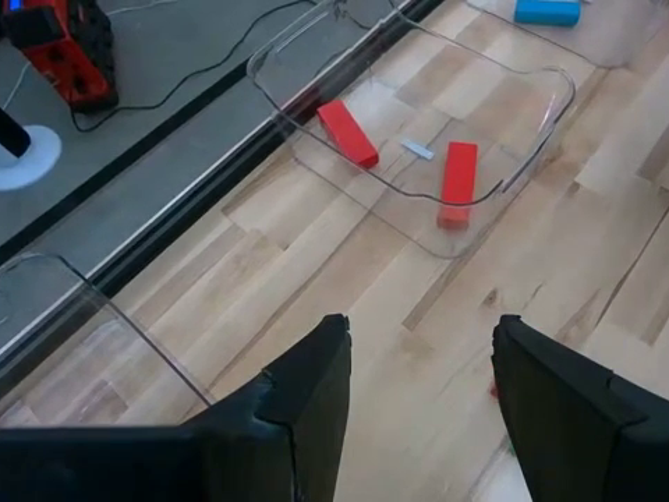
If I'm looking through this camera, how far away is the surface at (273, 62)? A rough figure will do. about 44 cm
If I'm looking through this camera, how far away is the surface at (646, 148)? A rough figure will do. about 43 cm
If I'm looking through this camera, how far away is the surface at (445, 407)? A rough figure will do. about 35 cm
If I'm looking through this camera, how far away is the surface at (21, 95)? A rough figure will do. about 196 cm
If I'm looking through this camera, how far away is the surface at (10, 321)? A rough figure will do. about 41 cm
